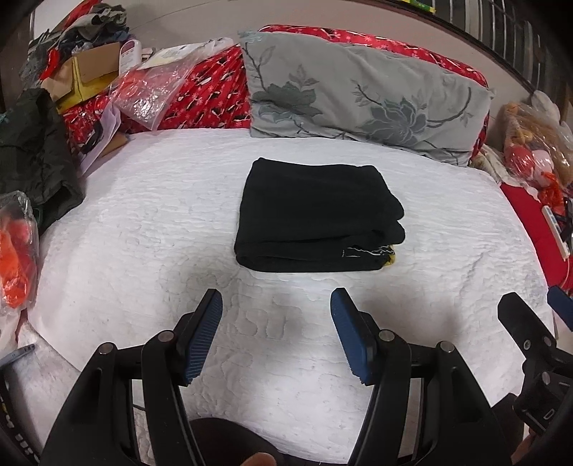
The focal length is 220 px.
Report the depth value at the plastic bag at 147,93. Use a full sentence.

The distance between the camera and the plastic bag at 147,93 comes out to 48.7 cm.

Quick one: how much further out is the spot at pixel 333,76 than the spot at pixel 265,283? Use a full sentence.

Along the depth axis, the spot at pixel 333,76 lies beyond the spot at pixel 265,283 by 13.4 cm.

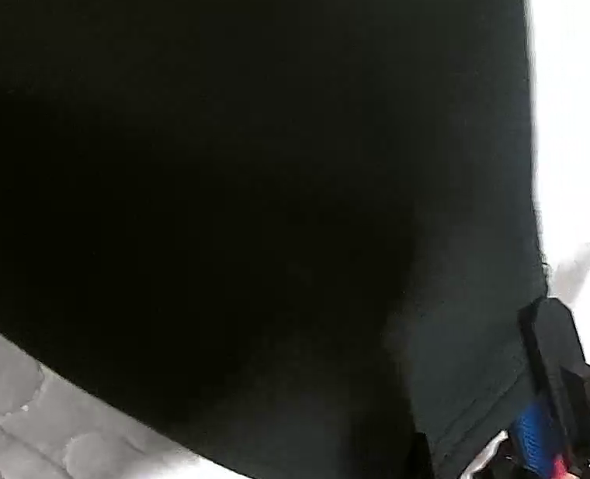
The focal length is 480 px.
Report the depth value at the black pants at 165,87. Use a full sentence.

The distance between the camera and the black pants at 165,87 comes out to 7.1 cm.

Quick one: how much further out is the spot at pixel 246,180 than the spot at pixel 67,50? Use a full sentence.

Along the depth axis, the spot at pixel 246,180 lies beyond the spot at pixel 67,50 by 2.3 cm.

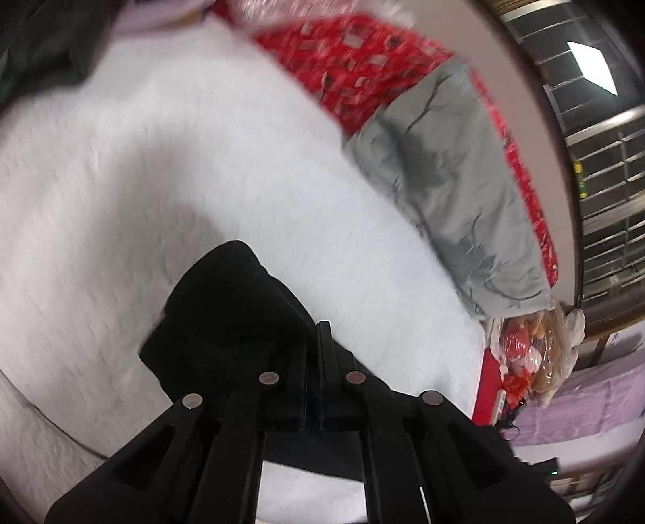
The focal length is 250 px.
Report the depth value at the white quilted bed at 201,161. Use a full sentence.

The distance between the camera and the white quilted bed at 201,161 comes out to 22.7 cm.

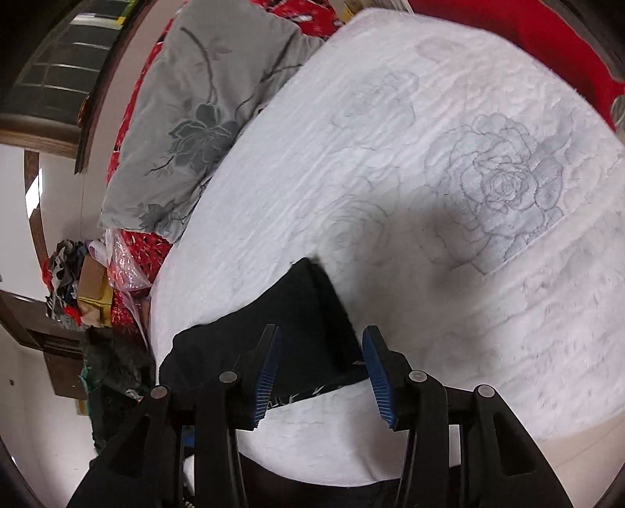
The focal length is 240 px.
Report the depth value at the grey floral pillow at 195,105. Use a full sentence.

The distance between the camera and the grey floral pillow at 195,105 comes out to 32.1 cm.

